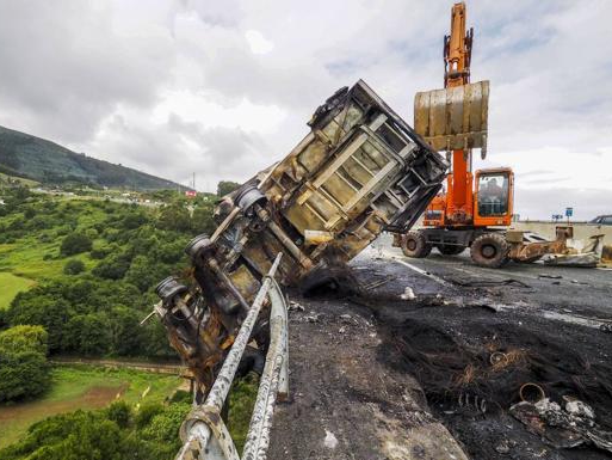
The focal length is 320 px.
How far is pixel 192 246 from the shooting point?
426 centimetres

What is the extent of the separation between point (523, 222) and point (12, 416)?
140ft

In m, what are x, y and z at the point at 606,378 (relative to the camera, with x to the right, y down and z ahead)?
(2.75, 1.36, 3.19)

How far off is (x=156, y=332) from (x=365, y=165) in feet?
111

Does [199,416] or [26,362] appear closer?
[199,416]

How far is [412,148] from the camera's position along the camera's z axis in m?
5.99

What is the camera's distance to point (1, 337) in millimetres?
28395

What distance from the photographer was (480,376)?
10.2 ft

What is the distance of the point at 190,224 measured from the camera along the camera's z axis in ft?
212

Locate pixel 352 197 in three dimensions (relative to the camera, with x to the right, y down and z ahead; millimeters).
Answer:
(843, -600, 6061)

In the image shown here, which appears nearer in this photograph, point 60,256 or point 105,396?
point 105,396

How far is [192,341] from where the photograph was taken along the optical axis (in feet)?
15.8

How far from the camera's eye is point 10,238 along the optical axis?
66.2 m

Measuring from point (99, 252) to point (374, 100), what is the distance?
6427 centimetres

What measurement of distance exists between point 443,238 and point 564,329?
7629 millimetres

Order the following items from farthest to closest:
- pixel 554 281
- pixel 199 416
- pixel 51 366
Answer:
1. pixel 51 366
2. pixel 554 281
3. pixel 199 416

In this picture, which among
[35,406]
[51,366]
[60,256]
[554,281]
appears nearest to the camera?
[554,281]

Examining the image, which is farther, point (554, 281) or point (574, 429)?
point (554, 281)

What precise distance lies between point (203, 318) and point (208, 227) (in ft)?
201

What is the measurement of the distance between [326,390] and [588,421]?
1990 millimetres

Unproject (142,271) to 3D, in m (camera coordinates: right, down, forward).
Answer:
(-25.43, 6.46, 48.22)

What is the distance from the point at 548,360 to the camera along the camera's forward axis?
3.47 metres

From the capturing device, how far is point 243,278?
5.32 meters
